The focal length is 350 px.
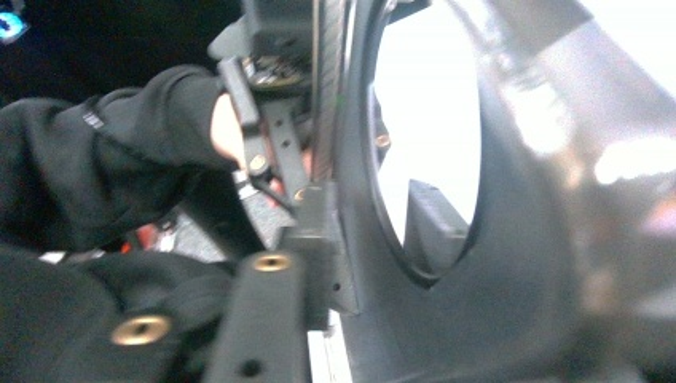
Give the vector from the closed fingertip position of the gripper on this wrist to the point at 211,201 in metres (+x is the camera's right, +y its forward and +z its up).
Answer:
(-0.161, 0.305, -0.007)

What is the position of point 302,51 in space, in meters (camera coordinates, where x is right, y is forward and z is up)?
(-0.014, 0.133, 0.054)

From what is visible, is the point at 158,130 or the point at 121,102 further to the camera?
the point at 121,102

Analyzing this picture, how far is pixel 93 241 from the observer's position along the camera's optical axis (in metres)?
0.32

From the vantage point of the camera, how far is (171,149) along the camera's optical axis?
0.814 ft

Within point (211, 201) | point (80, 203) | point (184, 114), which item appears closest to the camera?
point (184, 114)

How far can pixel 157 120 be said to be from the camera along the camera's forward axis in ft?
0.80

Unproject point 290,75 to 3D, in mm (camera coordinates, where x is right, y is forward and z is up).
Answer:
(-19, 140, 47)

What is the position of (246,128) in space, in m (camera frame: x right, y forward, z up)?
(-0.037, 0.140, 0.025)

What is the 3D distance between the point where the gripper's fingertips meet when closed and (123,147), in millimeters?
236

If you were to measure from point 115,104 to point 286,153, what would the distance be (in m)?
0.20

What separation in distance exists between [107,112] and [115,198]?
7.4 centimetres

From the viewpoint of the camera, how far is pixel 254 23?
4.64 inches

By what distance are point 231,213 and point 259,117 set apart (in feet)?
1.04

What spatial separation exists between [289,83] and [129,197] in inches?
8.97

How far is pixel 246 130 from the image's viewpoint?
0.14m

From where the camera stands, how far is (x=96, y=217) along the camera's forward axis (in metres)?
0.29

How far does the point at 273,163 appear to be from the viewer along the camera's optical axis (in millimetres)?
146

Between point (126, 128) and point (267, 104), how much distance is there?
17.6cm

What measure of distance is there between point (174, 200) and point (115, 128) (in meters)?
0.08

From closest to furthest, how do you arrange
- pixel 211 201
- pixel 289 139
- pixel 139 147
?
1. pixel 289 139
2. pixel 139 147
3. pixel 211 201

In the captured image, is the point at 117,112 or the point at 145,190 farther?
the point at 145,190

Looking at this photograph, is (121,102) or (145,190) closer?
(121,102)

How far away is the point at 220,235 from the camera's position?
1.468ft

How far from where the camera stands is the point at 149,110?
247 mm
